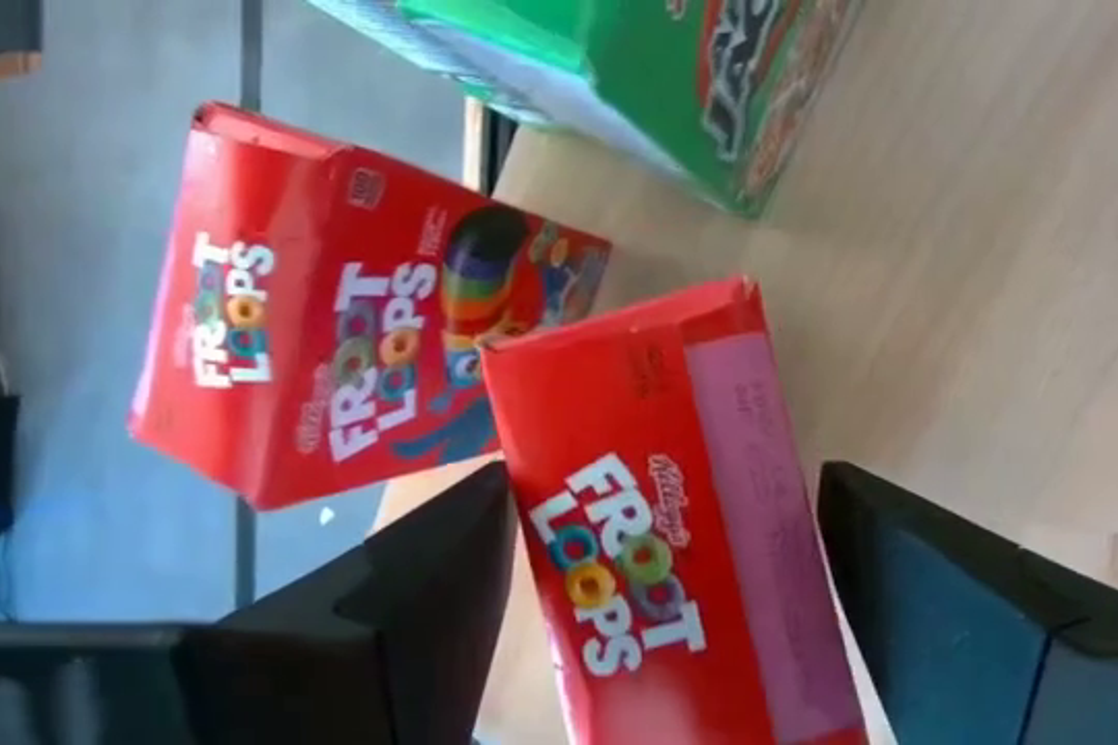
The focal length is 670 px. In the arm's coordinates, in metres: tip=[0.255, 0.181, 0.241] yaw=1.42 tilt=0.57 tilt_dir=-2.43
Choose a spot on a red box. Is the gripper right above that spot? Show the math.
Red box: at (663, 516)
Going straight down, the gripper lands at: (679, 495)
Gap right in the image ≈ 0.005 m (measured parallel to the ground, though from here the point appears left of the landing spot)
Gap up in the image ≈ 0.000 m
Image right, in the arm's axes = (cos(yaw), sin(yaw)) = (cos(1.42), sin(1.42)) = (0.150, 0.989)
Image up, in the arm's axes = (-sin(yaw), cos(yaw)) = (-0.989, 0.150)
Move = gap right × image right + gap up × image up = 0.005 × (0.150, 0.989) + 0.000 × (-0.989, 0.150) = (0.001, 0.005) m
New position = tip + move = (0.255, 0.181) + (0.001, 0.005) = (0.256, 0.186) m
Distance to move = √(0.001² + 0.005²) = 0.005 m
Lined up (within 0.02 m)? 0.005 < 0.02, so yes
